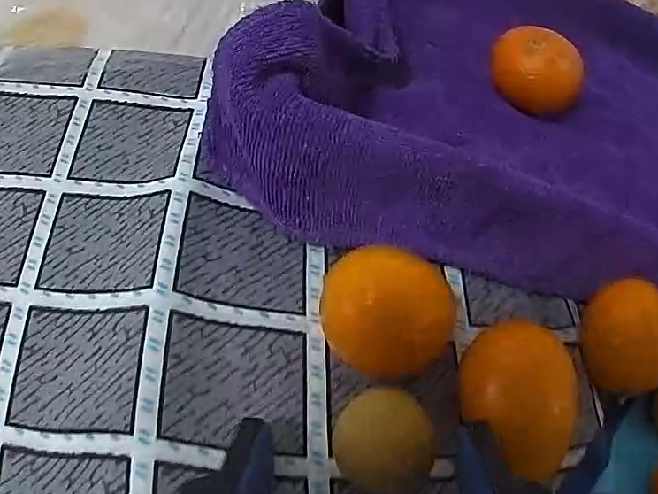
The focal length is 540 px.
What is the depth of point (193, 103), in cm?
17.4
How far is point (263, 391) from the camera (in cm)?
13.1
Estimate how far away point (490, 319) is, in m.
0.160
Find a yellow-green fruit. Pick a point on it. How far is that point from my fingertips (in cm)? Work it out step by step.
Where the fingertips would meet: at (363, 436), depth ~ 13.1 cm
Yellow-green fruit: at (384, 438), depth ~ 11.6 cm
Forward = object depth - fingertip depth = 11.6 - 13.1 = -1.5 cm
Right of the fingertips ~ 0.5 cm
Down from the fingertips ~ -0.3 cm
Total distance = sqrt(forward**2 + right**2 + down**2) = sqrt((-1.5)**2 + 0.5**2 + (-0.3)**2) = 1.6 cm
